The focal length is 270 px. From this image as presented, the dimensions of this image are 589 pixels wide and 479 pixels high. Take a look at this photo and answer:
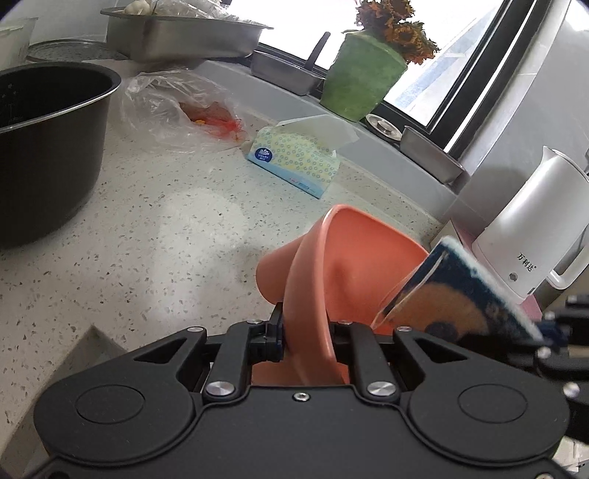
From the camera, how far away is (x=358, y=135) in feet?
1.49

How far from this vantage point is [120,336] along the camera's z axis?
14.9 cm

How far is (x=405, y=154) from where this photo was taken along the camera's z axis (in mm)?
469

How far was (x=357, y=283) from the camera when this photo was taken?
0.627ft

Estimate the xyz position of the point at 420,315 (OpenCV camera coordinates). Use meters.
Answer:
(0.066, 0.040, 0.138)

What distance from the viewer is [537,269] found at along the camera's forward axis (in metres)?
0.30

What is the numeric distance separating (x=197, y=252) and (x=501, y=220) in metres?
0.43

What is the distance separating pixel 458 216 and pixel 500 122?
0.695ft

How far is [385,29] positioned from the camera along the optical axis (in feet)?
1.13

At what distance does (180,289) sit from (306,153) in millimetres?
268

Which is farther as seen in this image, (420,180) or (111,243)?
(420,180)

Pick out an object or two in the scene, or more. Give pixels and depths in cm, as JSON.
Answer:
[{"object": "speckled counter", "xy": [166, 228], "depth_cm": 23.8}, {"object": "orange bowl", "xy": [342, 258], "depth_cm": 18.2}, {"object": "tissue pack", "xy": [295, 155], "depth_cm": 38.8}]

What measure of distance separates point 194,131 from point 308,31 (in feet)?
1.43

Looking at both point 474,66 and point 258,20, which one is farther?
point 258,20

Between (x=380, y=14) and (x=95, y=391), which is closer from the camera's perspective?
(x=95, y=391)

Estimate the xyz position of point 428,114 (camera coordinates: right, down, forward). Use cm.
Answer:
(31.8, -31.9, 58.3)

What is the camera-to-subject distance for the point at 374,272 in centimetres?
19.2

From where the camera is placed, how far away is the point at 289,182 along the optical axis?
0.41 meters
